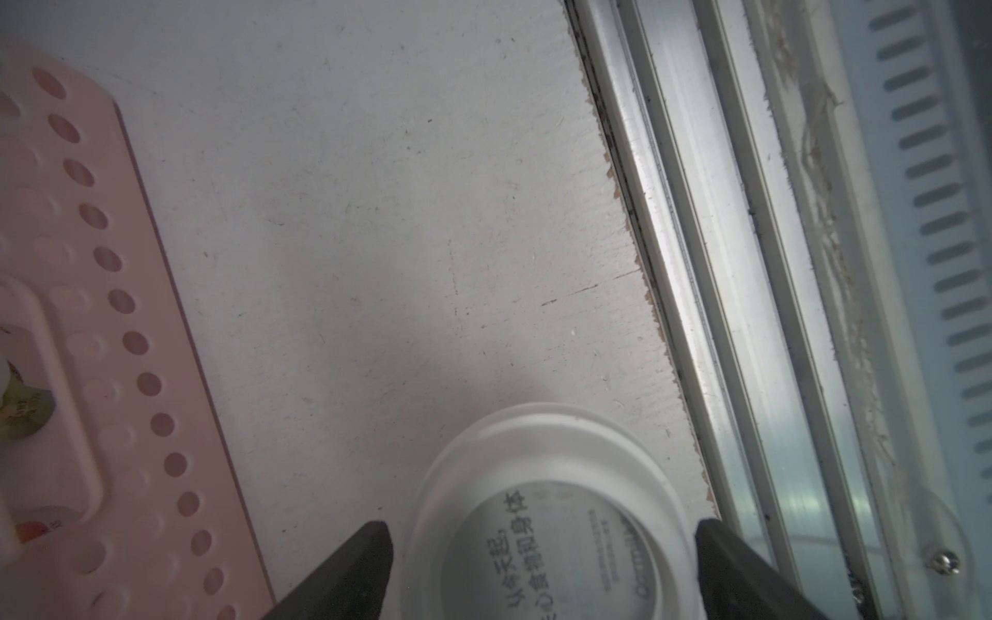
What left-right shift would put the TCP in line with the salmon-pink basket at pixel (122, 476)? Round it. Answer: Left by 13 cm.
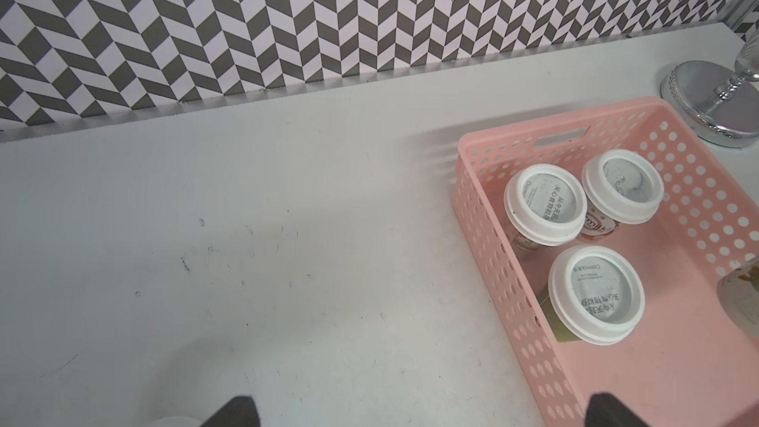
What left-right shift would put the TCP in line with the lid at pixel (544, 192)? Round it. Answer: Right by 13 cm.
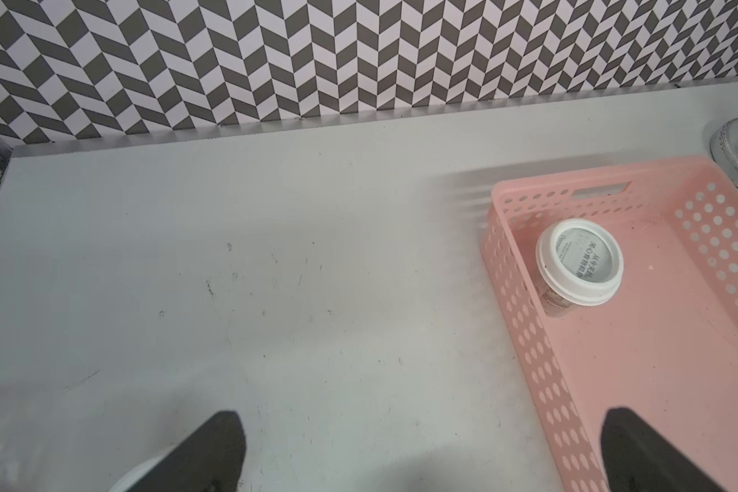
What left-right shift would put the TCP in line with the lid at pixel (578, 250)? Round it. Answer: Right by 15 cm.
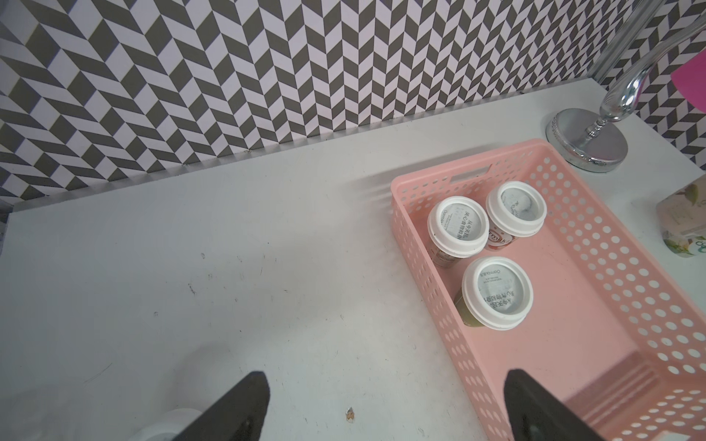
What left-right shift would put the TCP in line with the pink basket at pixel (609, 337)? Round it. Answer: Right by 31 cm.
